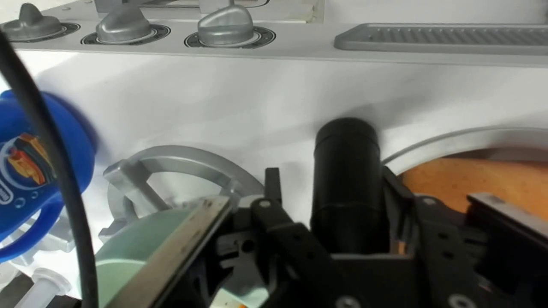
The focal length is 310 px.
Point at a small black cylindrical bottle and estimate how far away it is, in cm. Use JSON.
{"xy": [346, 171], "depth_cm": 14.2}
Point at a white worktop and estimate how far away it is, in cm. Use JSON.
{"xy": [296, 192], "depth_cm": 20.4}
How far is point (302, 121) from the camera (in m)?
0.172
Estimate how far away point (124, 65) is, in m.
0.177
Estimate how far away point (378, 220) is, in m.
0.130
